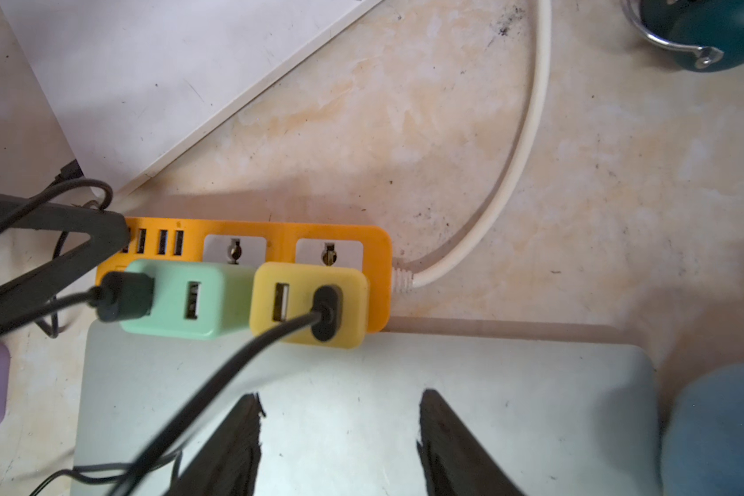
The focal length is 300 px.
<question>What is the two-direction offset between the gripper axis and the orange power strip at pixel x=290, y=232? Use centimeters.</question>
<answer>2.4 cm left, 2.6 cm up</answer>
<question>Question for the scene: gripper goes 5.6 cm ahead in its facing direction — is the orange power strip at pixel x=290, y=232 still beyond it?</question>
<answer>yes</answer>
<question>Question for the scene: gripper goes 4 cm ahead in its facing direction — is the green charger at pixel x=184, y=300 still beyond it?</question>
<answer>no</answer>
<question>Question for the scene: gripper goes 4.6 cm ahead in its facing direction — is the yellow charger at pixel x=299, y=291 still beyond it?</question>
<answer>no</answer>
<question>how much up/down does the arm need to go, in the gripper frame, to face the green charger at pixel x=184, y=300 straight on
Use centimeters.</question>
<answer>2.4 cm up</answer>
